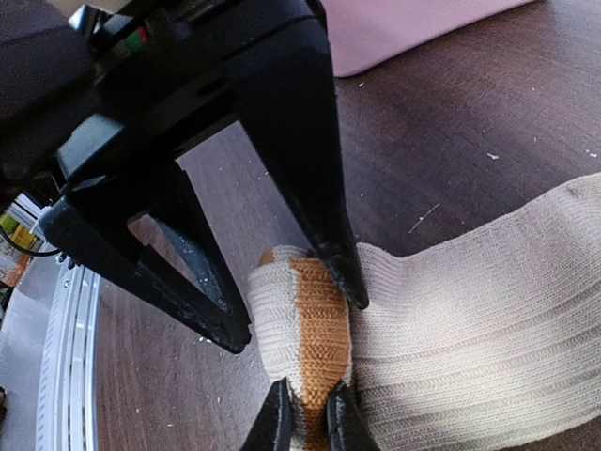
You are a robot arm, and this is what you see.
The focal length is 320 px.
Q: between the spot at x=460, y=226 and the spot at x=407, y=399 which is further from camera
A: the spot at x=460, y=226
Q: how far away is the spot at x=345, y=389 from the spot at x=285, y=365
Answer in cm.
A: Close to 1.8 cm.
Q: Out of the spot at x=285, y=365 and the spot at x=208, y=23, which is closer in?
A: The spot at x=208, y=23 is nearer.
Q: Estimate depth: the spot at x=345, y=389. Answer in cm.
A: Depth: 7.8 cm.
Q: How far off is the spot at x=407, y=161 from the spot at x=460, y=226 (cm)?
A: Looks like 4.7 cm.
